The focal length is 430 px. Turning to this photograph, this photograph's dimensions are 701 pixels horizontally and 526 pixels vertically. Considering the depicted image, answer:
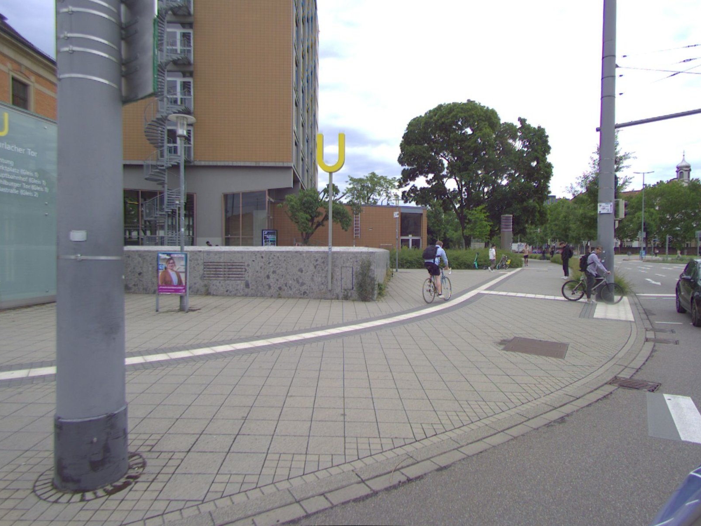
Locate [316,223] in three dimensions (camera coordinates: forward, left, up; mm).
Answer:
(34622, 2693, 3017)

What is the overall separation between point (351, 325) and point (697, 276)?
821 centimetres

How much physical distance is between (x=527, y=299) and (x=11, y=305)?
13263 millimetres

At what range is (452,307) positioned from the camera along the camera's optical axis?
35.6 ft

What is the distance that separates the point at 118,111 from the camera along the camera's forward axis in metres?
2.98

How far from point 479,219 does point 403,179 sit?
2379 cm

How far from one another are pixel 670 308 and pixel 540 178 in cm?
4051

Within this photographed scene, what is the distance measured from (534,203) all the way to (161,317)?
46702 mm

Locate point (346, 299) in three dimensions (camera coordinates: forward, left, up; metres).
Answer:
(11.97, 0.10, -0.96)

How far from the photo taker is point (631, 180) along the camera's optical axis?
63.6 feet

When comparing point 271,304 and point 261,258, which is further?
point 261,258

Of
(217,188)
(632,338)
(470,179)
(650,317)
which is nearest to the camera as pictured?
(632,338)

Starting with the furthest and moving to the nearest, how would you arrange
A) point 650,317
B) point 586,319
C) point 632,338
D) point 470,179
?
point 470,179, point 650,317, point 586,319, point 632,338

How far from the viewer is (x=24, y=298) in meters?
9.64

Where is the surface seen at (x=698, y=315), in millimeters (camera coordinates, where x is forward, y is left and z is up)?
(9440, -7601, -1102)

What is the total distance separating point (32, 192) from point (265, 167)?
24888mm

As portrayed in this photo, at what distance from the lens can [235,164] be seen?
33596 mm

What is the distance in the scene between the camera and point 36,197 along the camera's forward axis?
998cm

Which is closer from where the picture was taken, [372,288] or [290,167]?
[372,288]

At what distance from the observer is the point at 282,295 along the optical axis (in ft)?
40.1

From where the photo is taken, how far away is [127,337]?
22.4 feet

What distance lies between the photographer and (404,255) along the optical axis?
3183 centimetres

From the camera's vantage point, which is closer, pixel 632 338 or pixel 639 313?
pixel 632 338
